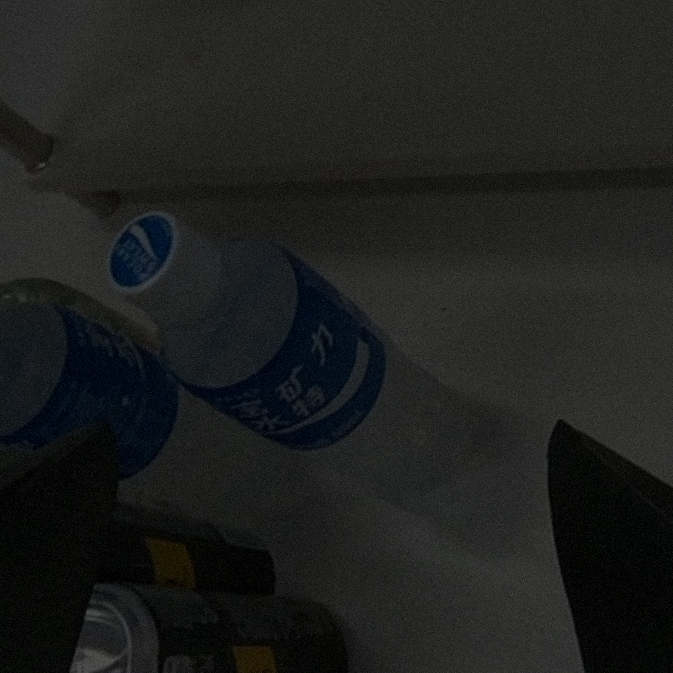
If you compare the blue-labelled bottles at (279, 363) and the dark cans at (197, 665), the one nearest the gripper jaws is the blue-labelled bottles.
